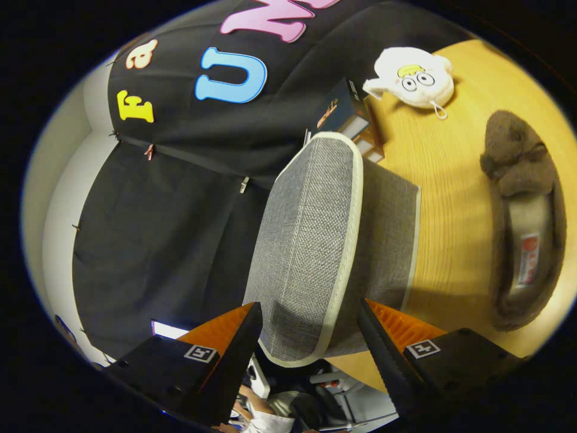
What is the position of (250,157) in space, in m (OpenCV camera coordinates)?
(-0.222, -0.385, 1.079)

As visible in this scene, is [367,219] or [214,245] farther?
[214,245]

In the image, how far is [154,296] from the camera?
858mm

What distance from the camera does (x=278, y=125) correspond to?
32.12 inches

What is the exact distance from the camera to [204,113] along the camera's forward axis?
2.556ft

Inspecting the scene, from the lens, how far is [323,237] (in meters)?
0.15

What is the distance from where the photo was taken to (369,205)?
19.6 cm

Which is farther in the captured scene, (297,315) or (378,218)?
(378,218)

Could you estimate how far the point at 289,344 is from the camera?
13.5cm

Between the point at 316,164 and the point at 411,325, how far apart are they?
0.16 m

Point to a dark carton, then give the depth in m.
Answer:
(348, 117), 0.292 m

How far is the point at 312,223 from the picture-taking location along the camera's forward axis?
0.16 metres

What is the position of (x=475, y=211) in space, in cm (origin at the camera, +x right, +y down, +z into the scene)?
(22.6, -1.1, 16.1)

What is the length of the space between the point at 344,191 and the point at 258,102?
77.2cm

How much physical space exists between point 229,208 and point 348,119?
1008 mm

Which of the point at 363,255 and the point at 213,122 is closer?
the point at 363,255

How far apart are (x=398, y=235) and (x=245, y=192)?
1.10 metres

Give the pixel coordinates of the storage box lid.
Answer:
(312, 240)

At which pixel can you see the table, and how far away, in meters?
(450, 198), 0.202 meters

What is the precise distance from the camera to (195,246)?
1.05 m
